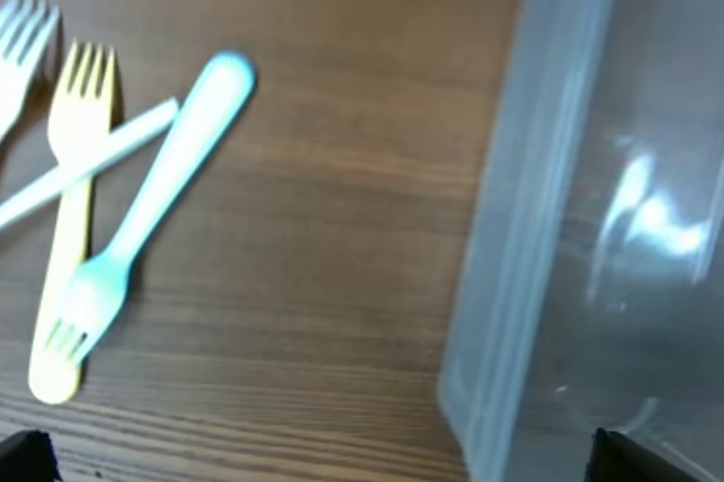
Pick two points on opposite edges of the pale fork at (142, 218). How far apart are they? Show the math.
True span ≈ 15.4 cm
Edge pixels: (56, 354), (245, 58)
Apparent span = √((245 − 56)² + (354 − 58)²) = 351 px
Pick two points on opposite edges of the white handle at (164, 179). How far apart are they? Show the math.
True span ≈ 10.5 cm
Edge pixels: (115, 257), (243, 56)
Apparent span = √((243 − 115)² + (257 − 56)²) = 238 px
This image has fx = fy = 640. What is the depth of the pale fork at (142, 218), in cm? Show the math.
Distance = focal length × true span / apparent span = 640 × 15.4 / 351 = 28.1 cm
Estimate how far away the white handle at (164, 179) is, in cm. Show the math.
Distance = focal length × true span / apparent span = 640 × 10.5 / 238 = 28.2 cm
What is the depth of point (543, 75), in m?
0.29
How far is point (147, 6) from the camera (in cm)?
27.8
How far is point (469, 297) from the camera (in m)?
0.29
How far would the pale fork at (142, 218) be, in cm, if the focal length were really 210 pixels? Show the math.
Distance = focal length × true span / apparent span = 210 × 15.4 / 351 = 9.2 cm
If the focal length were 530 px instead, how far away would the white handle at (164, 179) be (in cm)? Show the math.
Distance = focal length × true span / apparent span = 530 × 10.5 / 238 = 23.4 cm
